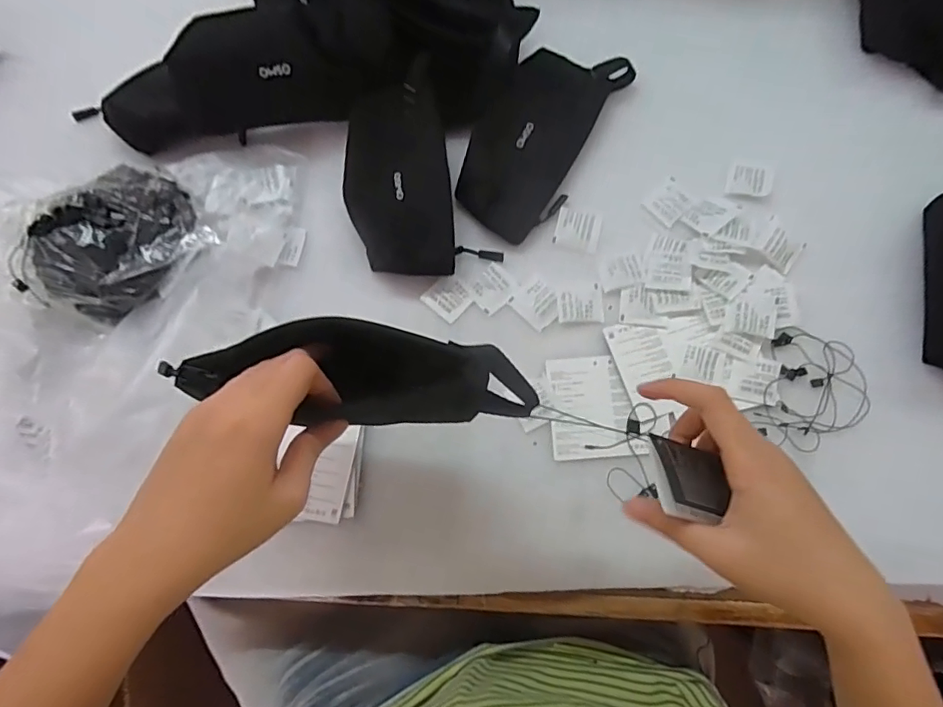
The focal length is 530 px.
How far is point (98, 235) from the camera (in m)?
0.446
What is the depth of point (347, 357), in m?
0.303
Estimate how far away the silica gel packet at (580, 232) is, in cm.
49.1
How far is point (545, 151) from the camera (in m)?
0.484
